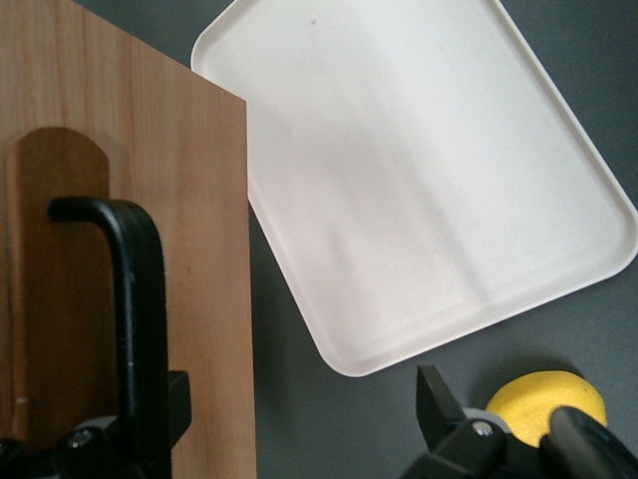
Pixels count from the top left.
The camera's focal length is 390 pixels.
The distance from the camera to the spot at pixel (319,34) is 356 mm.
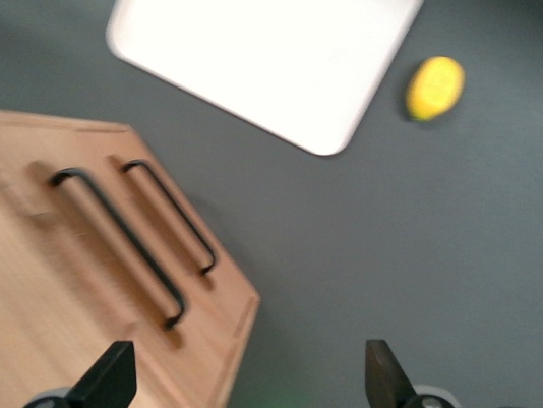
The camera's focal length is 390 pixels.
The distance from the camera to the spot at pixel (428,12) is 528 mm.
